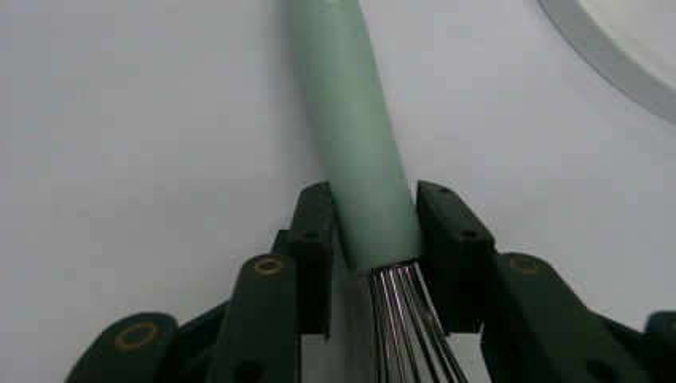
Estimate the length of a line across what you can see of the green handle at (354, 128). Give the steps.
True size ≈ 1.9 cm
Edge pixels: (318, 138), (388, 120)
Size in pixels = √((388 − 318)² + (138 − 120)²) = 72 px
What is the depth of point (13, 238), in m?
0.097
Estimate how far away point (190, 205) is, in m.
0.105
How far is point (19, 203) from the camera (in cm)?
9.9
